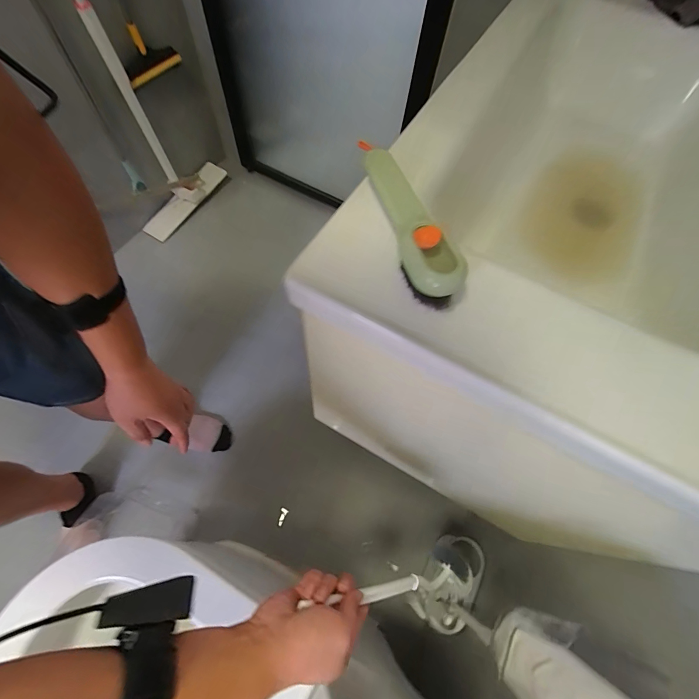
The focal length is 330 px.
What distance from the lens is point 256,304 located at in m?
1.422

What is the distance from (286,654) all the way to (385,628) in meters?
0.732

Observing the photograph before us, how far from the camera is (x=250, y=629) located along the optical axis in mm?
321

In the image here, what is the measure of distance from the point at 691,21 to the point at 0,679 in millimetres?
1155

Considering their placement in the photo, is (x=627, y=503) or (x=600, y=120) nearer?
(x=627, y=503)

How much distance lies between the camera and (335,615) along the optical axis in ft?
1.125

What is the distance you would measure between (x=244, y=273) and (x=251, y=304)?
0.454 feet

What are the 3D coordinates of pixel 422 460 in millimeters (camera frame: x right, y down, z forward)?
(126, 192, 574)

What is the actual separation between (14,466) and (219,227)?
106.1cm

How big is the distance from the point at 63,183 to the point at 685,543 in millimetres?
714

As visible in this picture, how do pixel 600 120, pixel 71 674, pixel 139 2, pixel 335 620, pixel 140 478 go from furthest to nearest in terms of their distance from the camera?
pixel 139 2 → pixel 140 478 → pixel 600 120 → pixel 335 620 → pixel 71 674

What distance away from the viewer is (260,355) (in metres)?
1.395

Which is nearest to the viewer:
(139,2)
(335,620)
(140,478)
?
(335,620)

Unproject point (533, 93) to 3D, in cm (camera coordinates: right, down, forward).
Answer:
(38.0, -52.8, 68.5)

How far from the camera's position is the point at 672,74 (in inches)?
23.26

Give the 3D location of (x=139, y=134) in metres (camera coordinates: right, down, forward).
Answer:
(-0.715, -0.733, 1.134)

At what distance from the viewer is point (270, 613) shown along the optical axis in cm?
34.0

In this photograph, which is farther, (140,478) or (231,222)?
(231,222)

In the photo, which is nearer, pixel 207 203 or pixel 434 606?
pixel 434 606

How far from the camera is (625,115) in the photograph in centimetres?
67.4

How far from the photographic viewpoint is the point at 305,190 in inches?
58.38

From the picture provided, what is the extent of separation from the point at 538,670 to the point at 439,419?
26.9cm

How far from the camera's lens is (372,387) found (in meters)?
0.489
